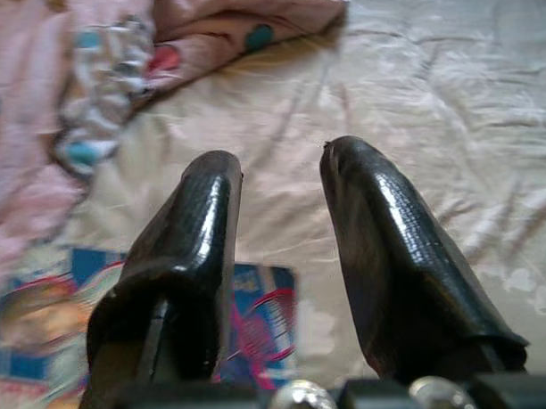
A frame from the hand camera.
the magazine near column 250, row 333 depth (from camera): 24.9 cm
point column 397, row 36 behind point column 250, row 165 (depth): 19.0 cm
distance camera to point column 301, row 320: 27.1 cm
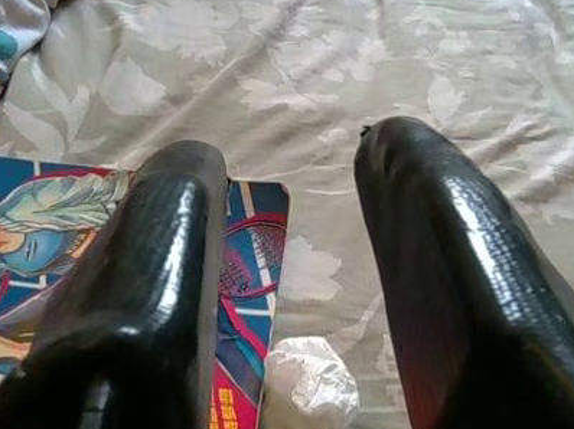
the crumpled paper wad near column 307, row 390 depth (from camera): 22.5 cm
distance camera to point column 305, row 108: 39.6 cm
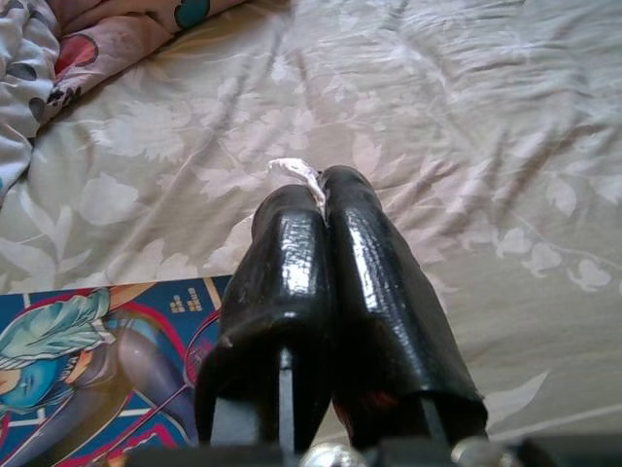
the white scrap near column 294, row 173 depth (from camera): 11.2 cm
distance camera to point column 503, row 336: 24.5 cm
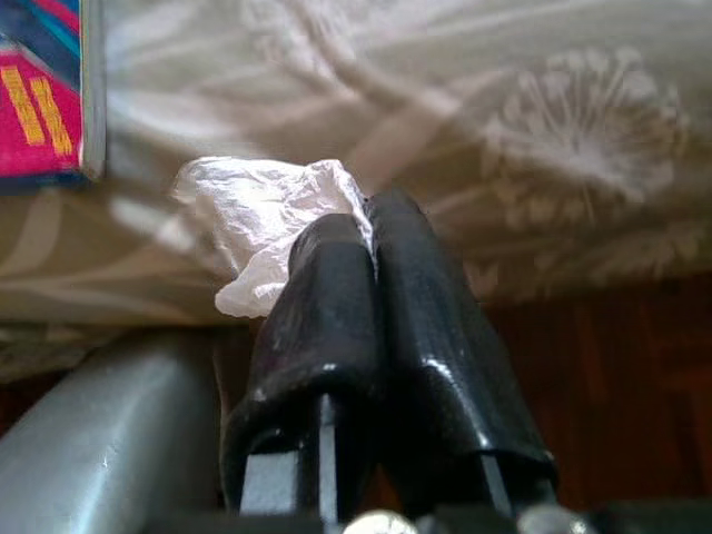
point column 366, row 49 depth (from camera): 19.0 cm
distance camera to the crumpled tissue near column 268, row 228: 13.5 cm
